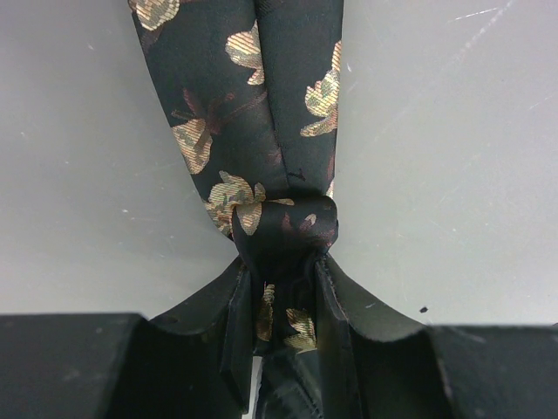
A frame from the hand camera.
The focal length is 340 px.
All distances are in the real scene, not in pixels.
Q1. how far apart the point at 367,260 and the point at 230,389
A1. They're about 103 mm apart.

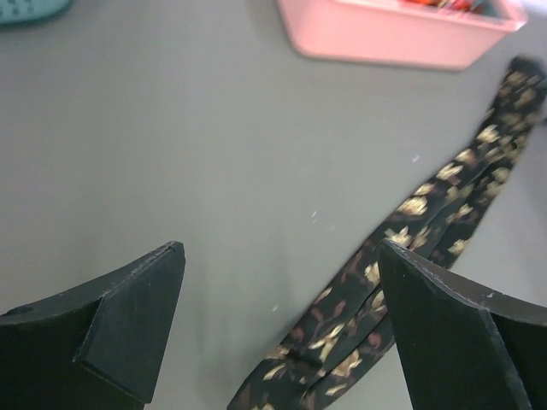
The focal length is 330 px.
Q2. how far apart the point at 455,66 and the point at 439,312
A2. They're about 486 mm apart.

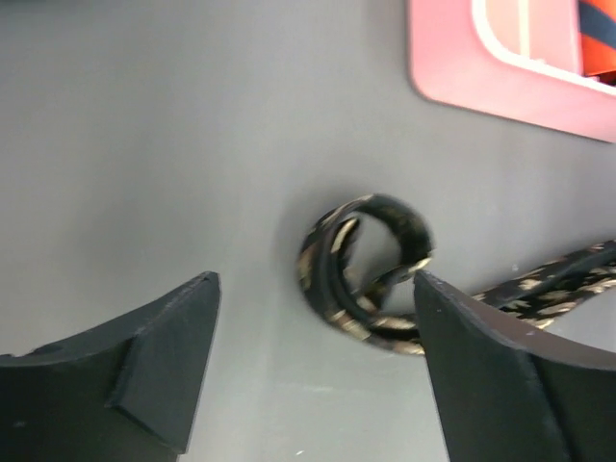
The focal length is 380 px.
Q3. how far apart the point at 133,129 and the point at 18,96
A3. They're about 59 mm apart.

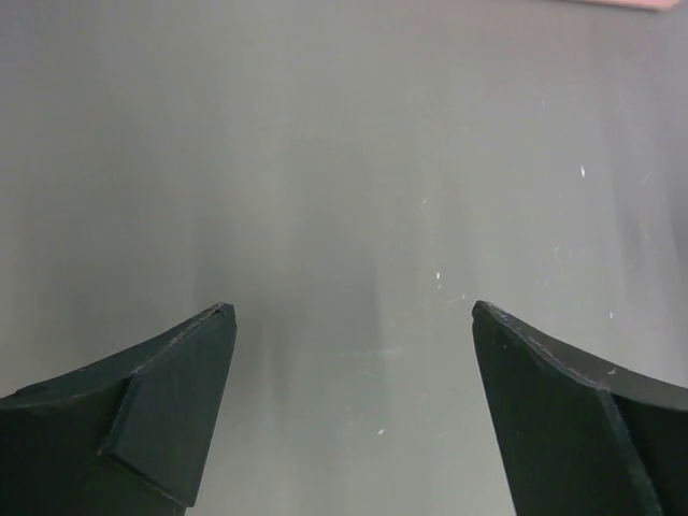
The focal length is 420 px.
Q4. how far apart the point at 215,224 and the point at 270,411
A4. They're about 93 mm apart.

